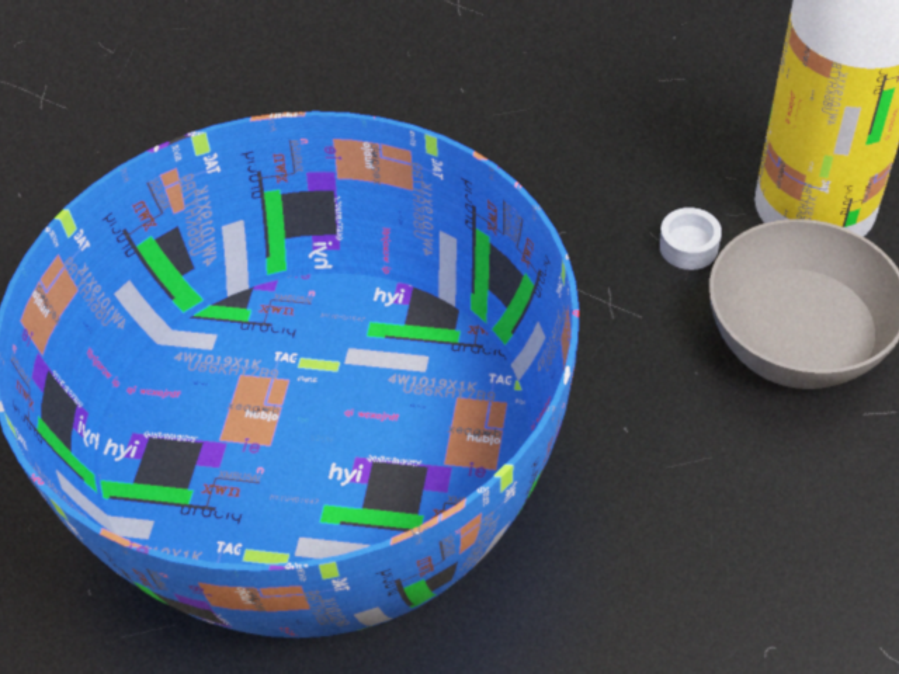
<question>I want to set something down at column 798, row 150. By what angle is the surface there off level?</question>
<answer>90°</answer>
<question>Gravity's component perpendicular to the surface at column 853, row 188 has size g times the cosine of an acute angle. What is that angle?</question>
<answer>90°</answer>
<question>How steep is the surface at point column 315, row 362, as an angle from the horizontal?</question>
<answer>0°</answer>
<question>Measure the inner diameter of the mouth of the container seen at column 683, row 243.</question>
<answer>23 mm</answer>
